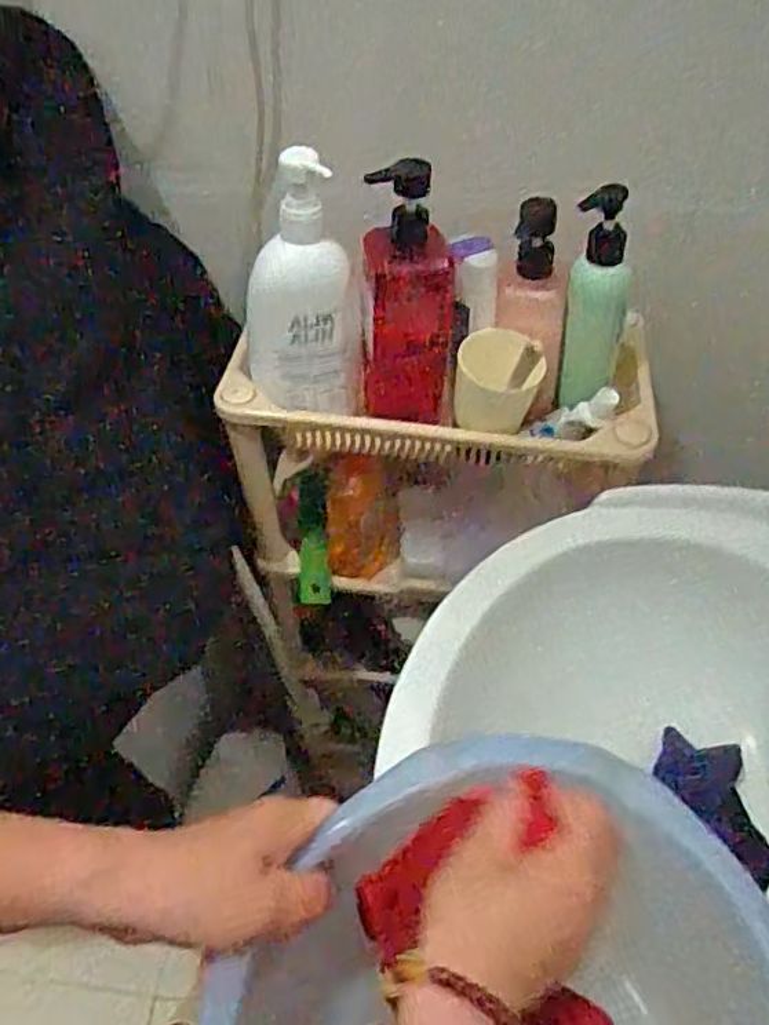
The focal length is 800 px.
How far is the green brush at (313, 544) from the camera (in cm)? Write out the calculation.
Opposite edges: (315, 464), (315, 606)
Actual span parallel to the image plane ≈ 15.8 cm
Span in the image = 606 − 464 = 142 px
Depth = focal length × actual span ÷ span in the image = 800 × 15.8 ÷ 142 = 89.0 cm
